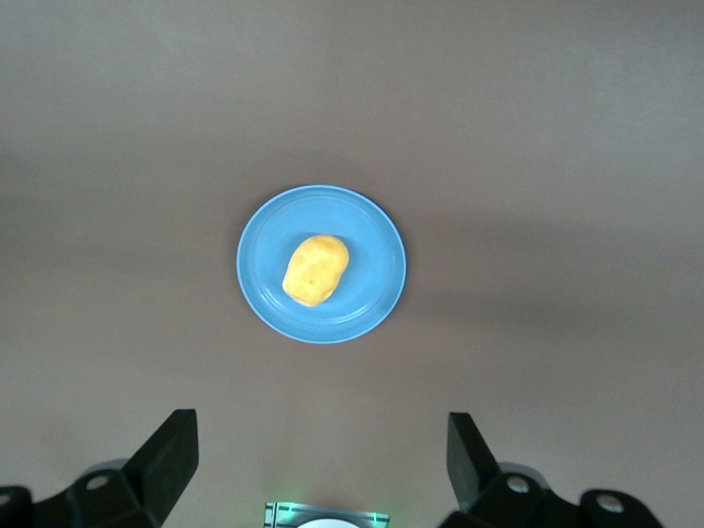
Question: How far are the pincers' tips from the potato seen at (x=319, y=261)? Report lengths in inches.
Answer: The potato seen at (x=319, y=261) lies roughly 12.4 in from the fingertips.

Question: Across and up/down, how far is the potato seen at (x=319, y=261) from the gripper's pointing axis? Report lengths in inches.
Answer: To line the gripper up with the potato seen at (x=319, y=261) in its own frame, it should move 1.0 in left and 1.1 in up.

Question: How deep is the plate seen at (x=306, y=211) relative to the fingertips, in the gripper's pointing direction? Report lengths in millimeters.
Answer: The plate seen at (x=306, y=211) lies ahead of the gripper tips, along the gripper axis, by 347 mm.

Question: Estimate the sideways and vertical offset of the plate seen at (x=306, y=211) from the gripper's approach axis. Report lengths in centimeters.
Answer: The sideways and vertical offset from the gripper's axis to the plate seen at (x=306, y=211) is 4.2 cm left and 8.3 cm up.

